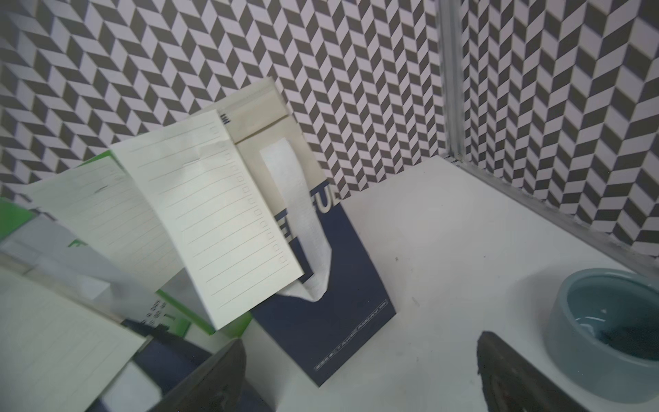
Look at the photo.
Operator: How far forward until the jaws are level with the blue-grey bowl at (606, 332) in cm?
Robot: It's 8.2 cm.
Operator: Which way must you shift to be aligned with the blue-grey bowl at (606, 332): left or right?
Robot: Right, as far as I can tell.
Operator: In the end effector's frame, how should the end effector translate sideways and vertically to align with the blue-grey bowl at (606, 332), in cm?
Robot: It's 23.5 cm to the right and 9.4 cm down in the gripper's frame.
